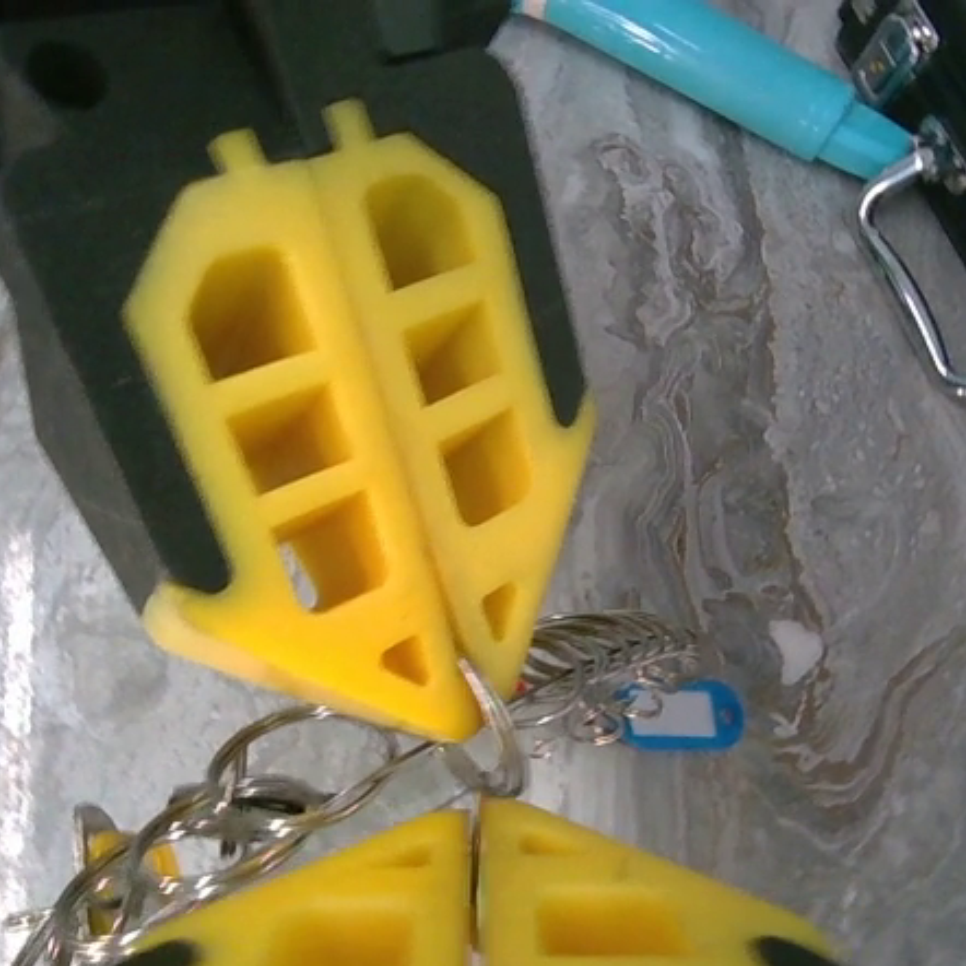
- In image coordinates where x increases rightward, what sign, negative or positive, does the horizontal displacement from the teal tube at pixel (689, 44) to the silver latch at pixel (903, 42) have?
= positive
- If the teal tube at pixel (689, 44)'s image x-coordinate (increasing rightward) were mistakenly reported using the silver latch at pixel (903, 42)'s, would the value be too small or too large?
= too large
